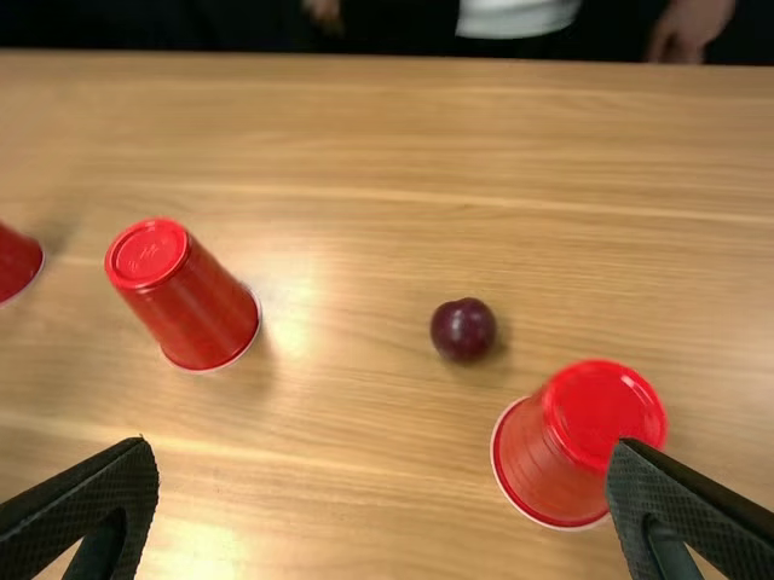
**Question:** Teleop here, how wide is the dark purple ball so I can set the jaws?
A) 5 centimeters
B) 4 centimeters
**Answer:** A) 5 centimeters

**Question:** Give me the depth of the dark purple ball.
A) 36 centimeters
B) 58 centimeters
**Answer:** A) 36 centimeters

